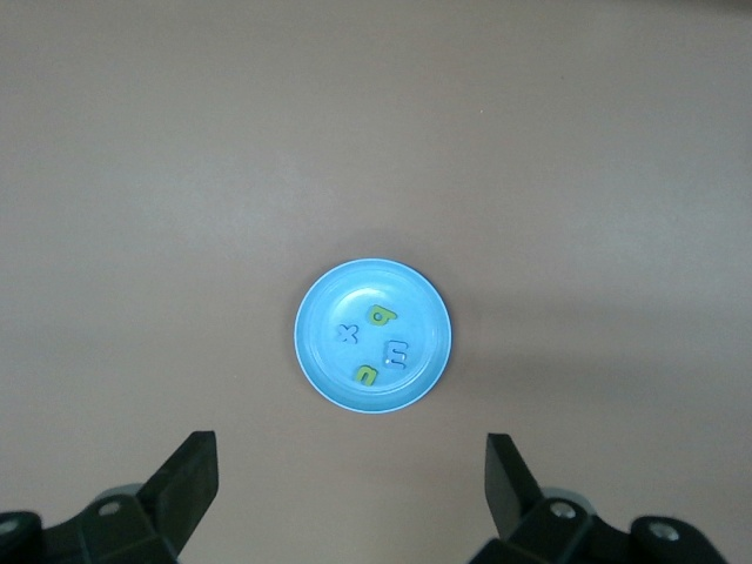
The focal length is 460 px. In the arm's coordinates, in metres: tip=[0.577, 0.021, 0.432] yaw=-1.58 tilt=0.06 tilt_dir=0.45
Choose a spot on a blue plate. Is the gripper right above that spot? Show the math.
Blue plate: at (371, 323)
Going straight down, the gripper lands at: (381, 321)
Gap right in the picture ≈ -0.012 m
Gap up in the picture ≈ -0.002 m
Picture right, in the arm's axes = (cos(yaw), sin(yaw)) = (cos(-1.58), sin(-1.58)) = (-0.009, -1.000)
Picture up, in the arm's axes = (-sin(yaw), cos(yaw)) = (1.000, -0.009)
Move = gap right × picture right + gap up × picture up = -0.012 × (-0.009, -1.000) + (-0.002) × (1.000, -0.009) = (-0.002, 0.012) m
Goal = tip + move = (0.577, 0.021) + (-0.002, 0.012) = (0.575, 0.033) m
Distance to move = √((-0.002)² + 0.012²) = 0.012 m
Lined up (within 0.02 m)? 0.012 < 0.02, so yes
